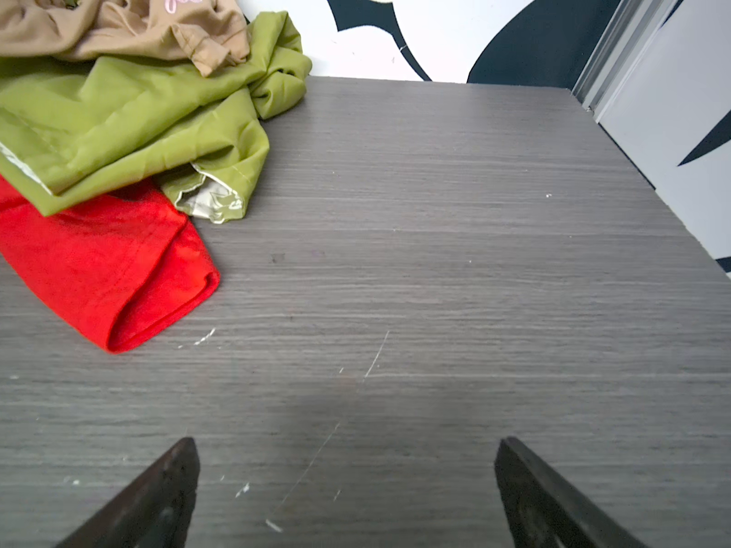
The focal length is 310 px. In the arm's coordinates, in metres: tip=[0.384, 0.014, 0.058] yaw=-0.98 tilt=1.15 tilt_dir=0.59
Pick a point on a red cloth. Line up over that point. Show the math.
Red cloth: at (112, 261)
Where the gripper would land: (347, 477)
Gap right in the image: about -0.136 m
Gap up in the image: about 0.099 m
Image right, in the arm's axes = (cos(yaw), sin(yaw)) = (cos(-0.98), sin(-0.98)) = (0.557, -0.830)
Image up, in the arm's axes = (-sin(yaw), cos(yaw)) = (0.830, 0.557)
Move = gap right * image right + gap up * image up = -0.136 * (0.557, -0.830) + 0.099 * (0.830, 0.557) = (0.006, 0.168) m
Target = tip + move = (0.384, 0.014) + (0.006, 0.168) = (0.390, 0.182) m
Length of the move = sqrt(0.006^2 + 0.168^2) = 0.168 m
Lined up before moving (within 0.02 m)? 0.168 >= 0.02, so no
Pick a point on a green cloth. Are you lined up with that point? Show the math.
Green cloth: at (79, 128)
Where the gripper would land: (347, 477)
Gap right in the image: about -0.165 m
Gap up in the image: about 0.166 m
Image right, in the arm's axes = (cos(yaw), sin(yaw)) = (cos(-0.98), sin(-0.98)) = (0.557, -0.830)
Image up, in the arm's axes = (-sin(yaw), cos(yaw)) = (0.830, 0.557)
Move = gap right * image right + gap up * image up = -0.165 * (0.557, -0.830) + 0.166 * (0.830, 0.557) = (0.046, 0.229) m
Target = tip + move = (0.384, 0.014) + (0.046, 0.229) = (0.430, 0.243) m
Length of the move = sqrt(0.046^2 + 0.229^2) = 0.234 m
Lined up (within 0.02 m)? 0.234 >= 0.02, so no
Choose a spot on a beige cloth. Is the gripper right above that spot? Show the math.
Beige cloth: at (198, 31)
Where the gripper would land: (347, 477)
Gap right in the image: about -0.106 m
Gap up in the image: about 0.241 m
Image right, in the arm's axes = (cos(yaw), sin(yaw)) = (cos(-0.98), sin(-0.98)) = (0.557, -0.830)
Image up, in the arm's axes = (-sin(yaw), cos(yaw)) = (0.830, 0.557)
Move = gap right * image right + gap up * image up = -0.106 * (0.557, -0.830) + 0.241 * (0.830, 0.557) = (0.141, 0.222) m
Target = tip + move = (0.384, 0.014) + (0.141, 0.222) = (0.525, 0.236) m
Length of the move = sqrt(0.141^2 + 0.222^2) = 0.263 m
Lined up (within 0.02 m)? 0.263 >= 0.02, so no
